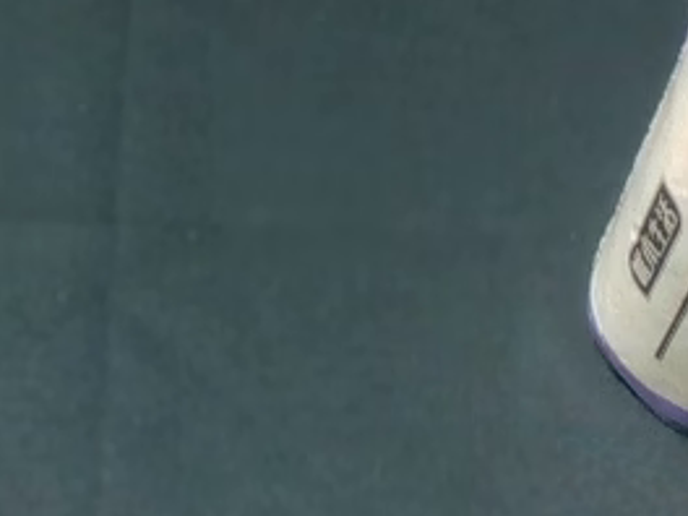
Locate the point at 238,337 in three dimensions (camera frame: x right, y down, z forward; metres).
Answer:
(-0.026, 0.020, 0.390)

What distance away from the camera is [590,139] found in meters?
0.428

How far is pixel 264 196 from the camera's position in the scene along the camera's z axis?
412 millimetres

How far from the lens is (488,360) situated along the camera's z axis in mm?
392

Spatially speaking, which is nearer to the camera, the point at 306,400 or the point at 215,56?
the point at 306,400

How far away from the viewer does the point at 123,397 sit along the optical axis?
14.96 inches

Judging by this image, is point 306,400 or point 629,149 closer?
point 306,400

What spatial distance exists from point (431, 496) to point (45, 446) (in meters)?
0.091

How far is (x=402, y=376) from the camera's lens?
38.8 centimetres

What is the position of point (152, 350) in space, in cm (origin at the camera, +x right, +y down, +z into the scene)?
(-4.7, 2.3, 38.7)

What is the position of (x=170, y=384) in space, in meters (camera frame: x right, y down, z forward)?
(-0.042, 0.031, 0.382)

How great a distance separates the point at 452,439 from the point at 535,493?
0.023 meters

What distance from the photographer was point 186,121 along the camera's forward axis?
0.422 meters

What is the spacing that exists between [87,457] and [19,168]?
0.278 feet

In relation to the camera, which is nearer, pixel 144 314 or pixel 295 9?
pixel 144 314

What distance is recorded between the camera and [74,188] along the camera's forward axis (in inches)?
16.10

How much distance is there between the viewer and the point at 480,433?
382 millimetres

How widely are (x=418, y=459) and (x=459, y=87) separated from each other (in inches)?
4.35

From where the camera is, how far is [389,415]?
383mm

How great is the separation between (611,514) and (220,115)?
0.473 feet
